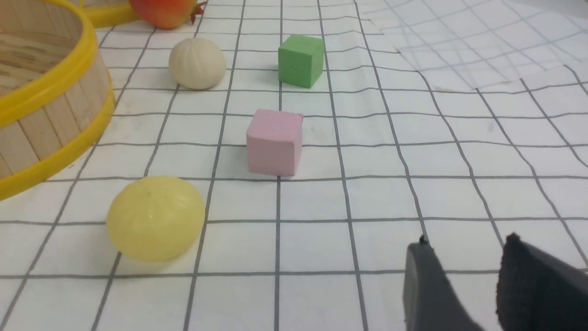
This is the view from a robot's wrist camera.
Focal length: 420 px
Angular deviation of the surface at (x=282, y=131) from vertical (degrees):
88
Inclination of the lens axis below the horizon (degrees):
42
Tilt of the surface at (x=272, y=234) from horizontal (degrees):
0
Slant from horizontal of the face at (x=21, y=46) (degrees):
2
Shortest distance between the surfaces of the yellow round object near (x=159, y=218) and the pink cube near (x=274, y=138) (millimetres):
53
